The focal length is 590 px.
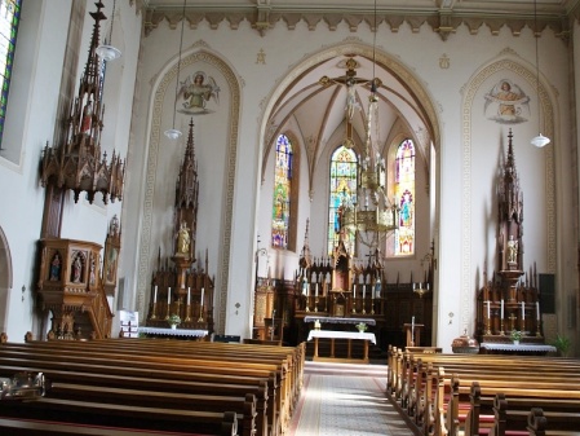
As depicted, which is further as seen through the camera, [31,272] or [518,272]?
[518,272]

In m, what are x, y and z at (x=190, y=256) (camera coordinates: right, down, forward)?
(-2.96, 1.15, 17.54)

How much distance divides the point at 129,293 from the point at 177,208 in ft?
9.33

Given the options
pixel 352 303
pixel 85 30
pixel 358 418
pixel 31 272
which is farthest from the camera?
pixel 352 303

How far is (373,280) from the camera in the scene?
23.3 m

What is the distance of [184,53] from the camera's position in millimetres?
19007

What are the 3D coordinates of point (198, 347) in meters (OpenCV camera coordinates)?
(-1.61, 2.27, 10.38)

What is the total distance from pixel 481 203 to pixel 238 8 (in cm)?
977

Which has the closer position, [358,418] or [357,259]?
[358,418]

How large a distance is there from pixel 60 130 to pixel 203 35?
7.37 meters

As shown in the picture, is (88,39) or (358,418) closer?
(358,418)

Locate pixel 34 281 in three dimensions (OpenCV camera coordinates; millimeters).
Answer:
(-5305, 1313, 12194)

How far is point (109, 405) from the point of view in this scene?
3.92 meters

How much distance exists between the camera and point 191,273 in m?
17.6

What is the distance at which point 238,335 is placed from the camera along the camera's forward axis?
679 inches

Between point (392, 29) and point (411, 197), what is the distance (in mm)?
8609

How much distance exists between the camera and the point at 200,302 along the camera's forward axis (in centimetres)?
1745

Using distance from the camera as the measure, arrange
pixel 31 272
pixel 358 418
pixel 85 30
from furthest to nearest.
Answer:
pixel 85 30, pixel 31 272, pixel 358 418

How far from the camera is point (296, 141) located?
26.7 meters

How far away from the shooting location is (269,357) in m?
9.11

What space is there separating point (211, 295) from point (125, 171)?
14.8ft

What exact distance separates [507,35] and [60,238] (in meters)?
14.5

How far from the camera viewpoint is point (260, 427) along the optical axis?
5.27 meters
